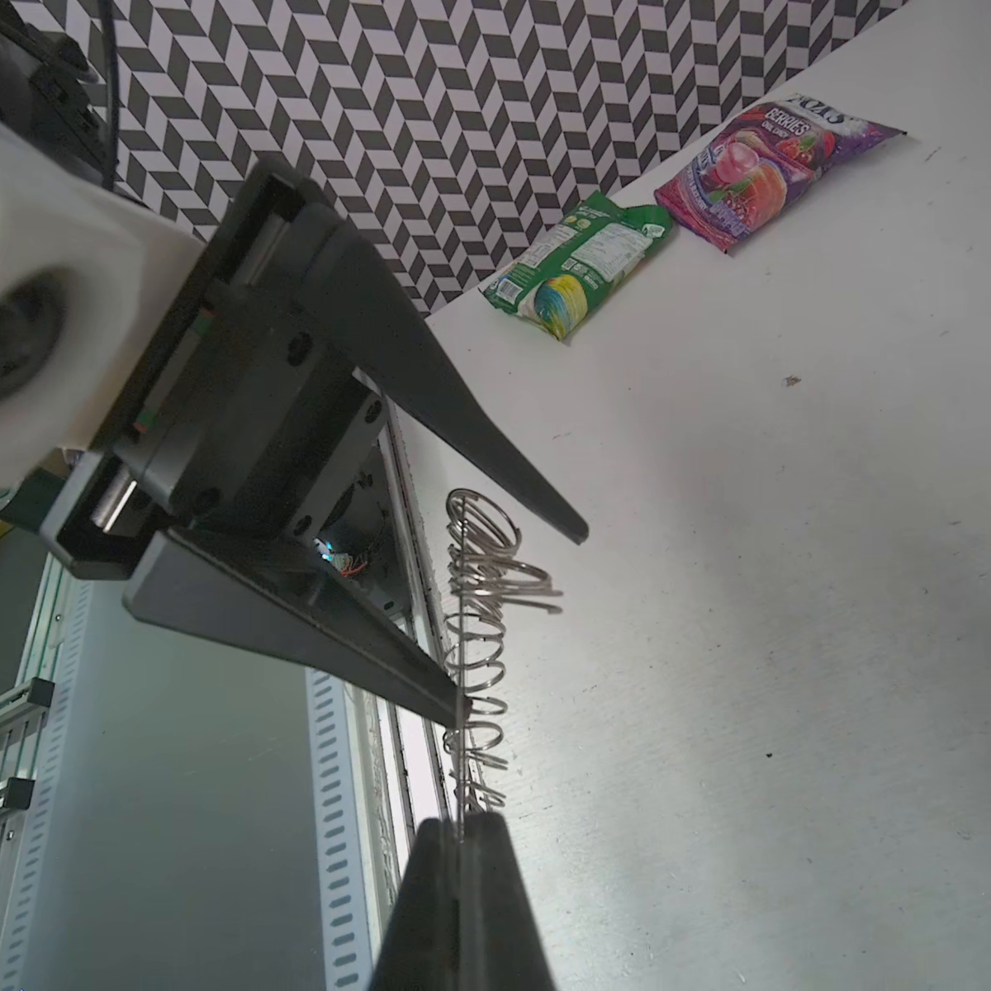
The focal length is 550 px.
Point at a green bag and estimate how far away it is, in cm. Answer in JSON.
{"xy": [552, 286], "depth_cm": 53.6}
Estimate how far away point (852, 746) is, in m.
0.31
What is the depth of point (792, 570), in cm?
35.9
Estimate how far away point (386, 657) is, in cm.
13.3
